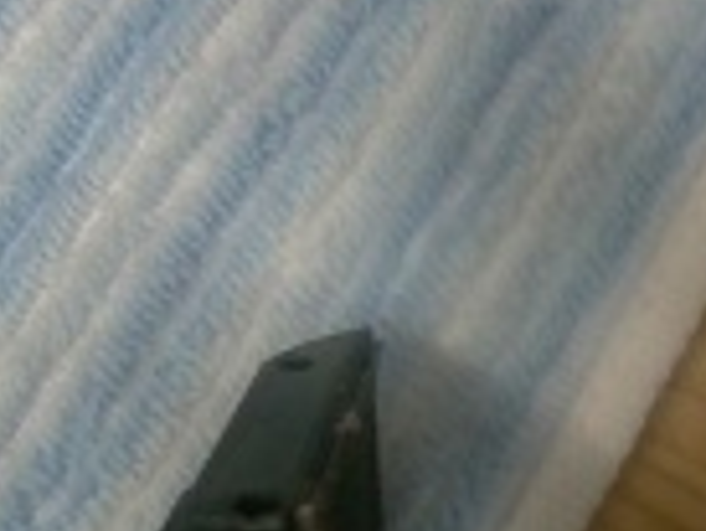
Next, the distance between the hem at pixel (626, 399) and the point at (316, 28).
About 5.3 centimetres apart.
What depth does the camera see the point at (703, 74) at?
Its depth is about 12.0 centimetres.
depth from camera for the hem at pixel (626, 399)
Roughly 11.3 centimetres.
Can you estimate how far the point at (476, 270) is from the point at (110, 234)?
The distance is about 4.0 centimetres.
